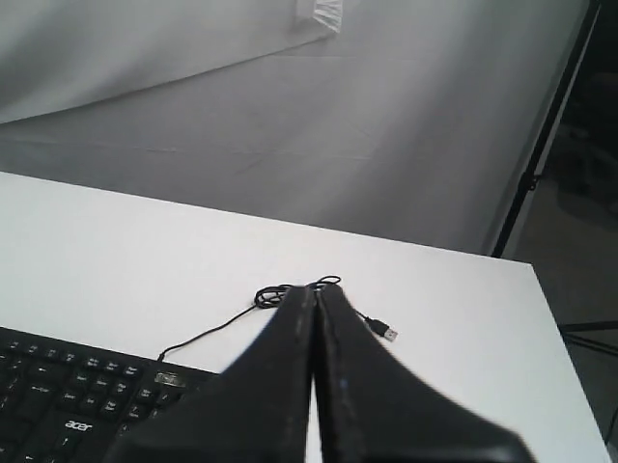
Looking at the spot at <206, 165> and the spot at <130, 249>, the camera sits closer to the spot at <130, 249>.
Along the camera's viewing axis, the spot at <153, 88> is 1060 millimeters out.
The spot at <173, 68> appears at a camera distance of 1030 millimeters.
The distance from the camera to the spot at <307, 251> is 671 millimeters.
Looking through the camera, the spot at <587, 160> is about 2526 millimeters away.
